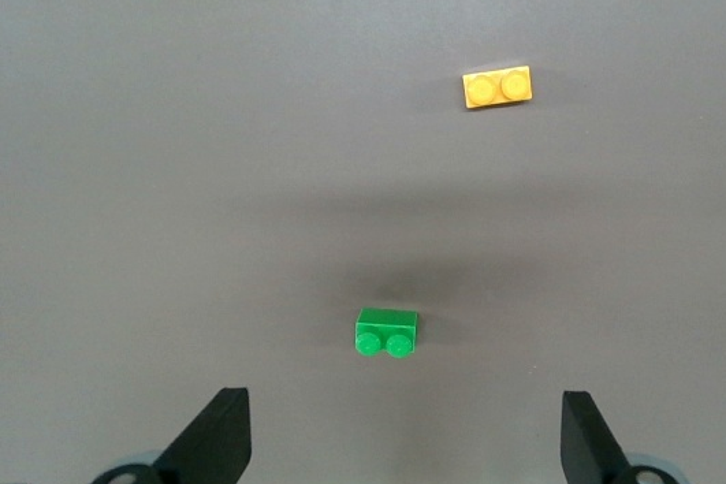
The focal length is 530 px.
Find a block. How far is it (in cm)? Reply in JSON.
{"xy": [498, 88], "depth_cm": 49.6}
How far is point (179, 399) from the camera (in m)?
0.62
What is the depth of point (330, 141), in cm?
54.6
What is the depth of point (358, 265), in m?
0.58
